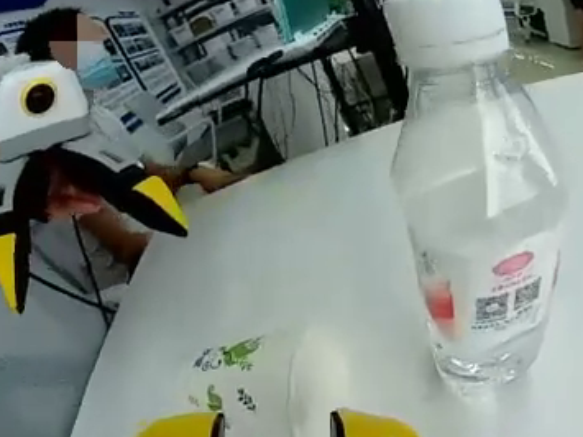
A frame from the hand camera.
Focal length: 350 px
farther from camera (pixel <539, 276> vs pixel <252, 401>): Pixel <252, 401>
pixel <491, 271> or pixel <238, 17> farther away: Pixel <238, 17>
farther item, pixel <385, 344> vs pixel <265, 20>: Pixel <265, 20>
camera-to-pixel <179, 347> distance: 26.2 centimetres
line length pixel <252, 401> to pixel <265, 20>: 482.9 centimetres
